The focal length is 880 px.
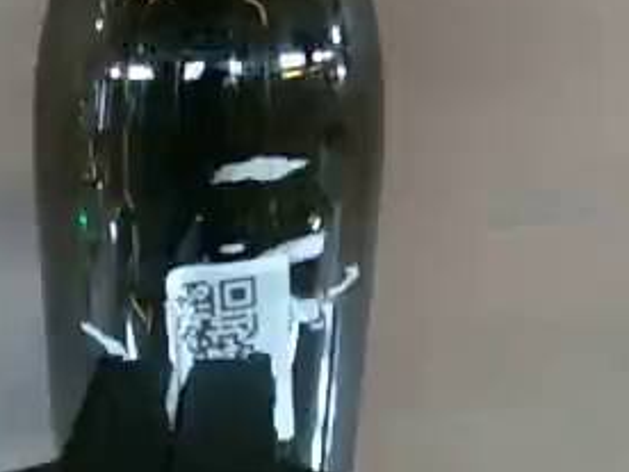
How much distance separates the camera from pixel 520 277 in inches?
12.24

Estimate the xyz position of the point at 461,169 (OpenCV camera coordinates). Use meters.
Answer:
(0.046, -0.022, 0.284)

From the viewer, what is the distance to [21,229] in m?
0.26

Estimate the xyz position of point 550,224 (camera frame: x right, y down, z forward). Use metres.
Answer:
(0.078, -0.005, 0.302)

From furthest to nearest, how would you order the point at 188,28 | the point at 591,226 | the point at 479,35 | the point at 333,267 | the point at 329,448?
the point at 591,226
the point at 479,35
the point at 329,448
the point at 333,267
the point at 188,28

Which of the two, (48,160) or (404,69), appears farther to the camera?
(404,69)

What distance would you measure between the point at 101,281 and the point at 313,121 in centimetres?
5.9

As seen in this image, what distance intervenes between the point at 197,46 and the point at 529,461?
0.24 meters

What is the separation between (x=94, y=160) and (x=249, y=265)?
4.1 centimetres

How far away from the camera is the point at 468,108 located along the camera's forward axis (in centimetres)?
27.3

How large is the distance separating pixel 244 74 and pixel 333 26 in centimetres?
2.6

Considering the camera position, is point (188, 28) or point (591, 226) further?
point (591, 226)

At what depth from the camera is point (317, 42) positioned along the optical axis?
0.19m

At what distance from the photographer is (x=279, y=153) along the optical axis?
0.19 m

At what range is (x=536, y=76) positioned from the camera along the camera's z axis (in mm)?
273

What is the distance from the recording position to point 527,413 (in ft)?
1.13

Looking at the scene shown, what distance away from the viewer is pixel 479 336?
32.0cm

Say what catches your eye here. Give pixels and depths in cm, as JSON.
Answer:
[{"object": "small white printed label", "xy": [233, 318], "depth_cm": 19.3}, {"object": "bottle", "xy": [213, 26], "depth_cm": 18.2}]
